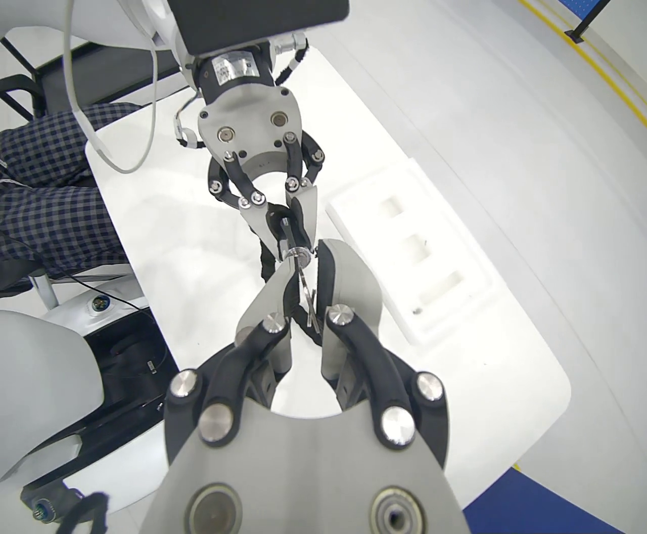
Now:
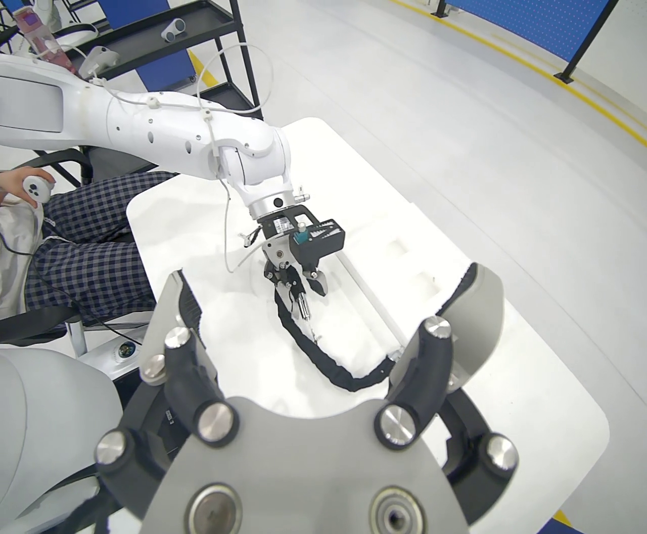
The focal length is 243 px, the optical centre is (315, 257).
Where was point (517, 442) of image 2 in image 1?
[485, 399]
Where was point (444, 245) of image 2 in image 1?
[439, 207]
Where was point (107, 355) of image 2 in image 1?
[80, 308]
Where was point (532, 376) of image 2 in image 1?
[506, 340]
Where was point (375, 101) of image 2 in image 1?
[375, 36]
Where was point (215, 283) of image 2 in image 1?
[192, 237]
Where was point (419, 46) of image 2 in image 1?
out of view
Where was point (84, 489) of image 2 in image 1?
[65, 448]
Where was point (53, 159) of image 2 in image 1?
[1, 87]
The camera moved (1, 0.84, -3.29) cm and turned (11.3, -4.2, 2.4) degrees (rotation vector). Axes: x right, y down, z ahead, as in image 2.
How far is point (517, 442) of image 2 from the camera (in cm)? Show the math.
In image 1: (485, 399)
Lens distortion: too large to triangulate
Depth by eye ≈ 37.2 cm
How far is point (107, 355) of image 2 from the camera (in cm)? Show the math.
In image 1: (80, 308)
Lens distortion: too large to triangulate
Depth by eye ≈ 67.5 cm
